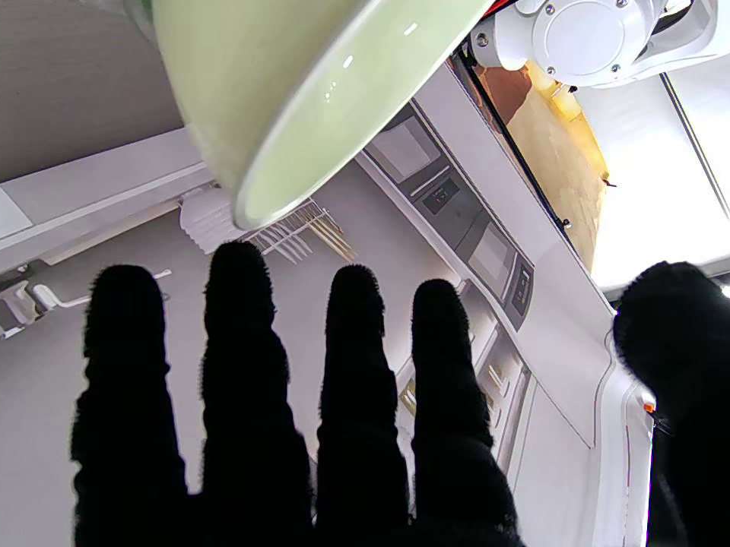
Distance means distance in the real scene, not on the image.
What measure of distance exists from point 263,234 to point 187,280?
0.435ft

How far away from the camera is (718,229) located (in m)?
3.665

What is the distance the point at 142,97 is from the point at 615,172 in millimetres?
4445

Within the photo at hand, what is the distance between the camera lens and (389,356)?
0.642m

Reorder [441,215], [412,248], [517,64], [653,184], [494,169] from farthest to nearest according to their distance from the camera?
[653,184]
[494,169]
[441,215]
[412,248]
[517,64]

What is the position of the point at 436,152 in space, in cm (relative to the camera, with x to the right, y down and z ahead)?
(18.8, -32.5, 112.9)

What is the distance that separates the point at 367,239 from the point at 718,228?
4.132 meters

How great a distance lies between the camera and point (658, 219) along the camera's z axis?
3.913 meters

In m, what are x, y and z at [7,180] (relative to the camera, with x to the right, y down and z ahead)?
(-0.381, -0.099, 0.404)

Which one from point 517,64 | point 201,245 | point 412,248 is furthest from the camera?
point 412,248

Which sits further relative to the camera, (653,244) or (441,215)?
(653,244)

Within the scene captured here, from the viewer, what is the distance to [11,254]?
38.9 cm

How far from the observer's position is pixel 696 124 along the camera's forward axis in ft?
11.284

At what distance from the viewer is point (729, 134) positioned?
130.95 inches

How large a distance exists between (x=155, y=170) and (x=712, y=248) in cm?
453.0

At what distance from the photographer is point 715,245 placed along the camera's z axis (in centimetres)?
371.9

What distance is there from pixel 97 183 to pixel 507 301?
852 millimetres

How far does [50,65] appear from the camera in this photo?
297 millimetres

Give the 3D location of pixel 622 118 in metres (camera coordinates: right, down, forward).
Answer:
(2.210, -1.349, 3.778)

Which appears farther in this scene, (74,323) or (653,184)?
(653,184)

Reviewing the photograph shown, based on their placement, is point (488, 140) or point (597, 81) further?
point (488, 140)

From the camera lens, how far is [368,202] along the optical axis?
2.593 ft

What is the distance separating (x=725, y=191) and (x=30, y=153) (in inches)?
177.39
